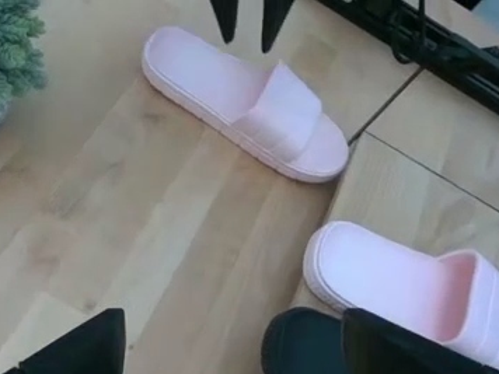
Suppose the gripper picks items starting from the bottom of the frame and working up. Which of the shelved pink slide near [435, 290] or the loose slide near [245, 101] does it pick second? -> the loose slide
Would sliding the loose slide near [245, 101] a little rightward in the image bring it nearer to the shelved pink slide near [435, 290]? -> yes
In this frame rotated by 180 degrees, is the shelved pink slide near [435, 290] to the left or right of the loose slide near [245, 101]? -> left
